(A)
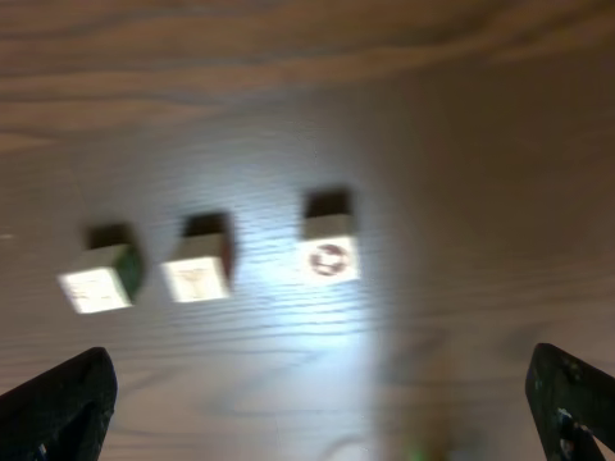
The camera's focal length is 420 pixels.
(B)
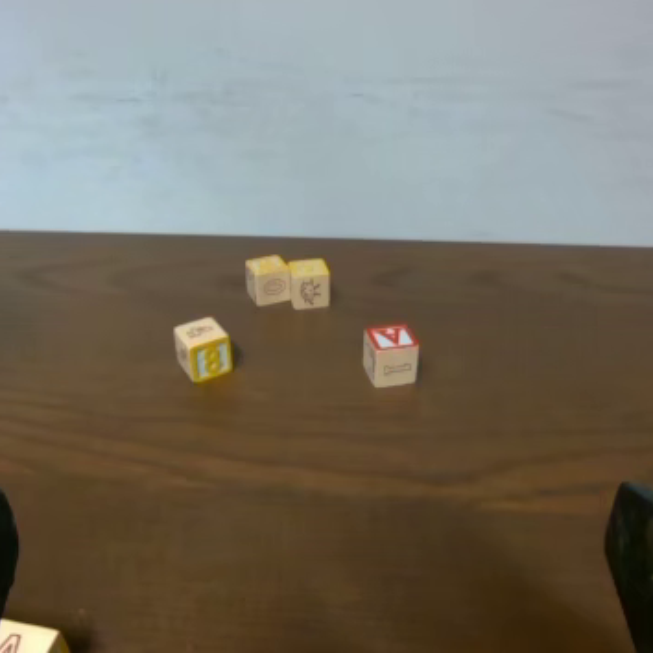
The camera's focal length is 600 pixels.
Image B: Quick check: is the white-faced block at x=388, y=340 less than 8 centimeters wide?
yes
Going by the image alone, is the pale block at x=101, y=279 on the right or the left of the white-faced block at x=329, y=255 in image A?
left
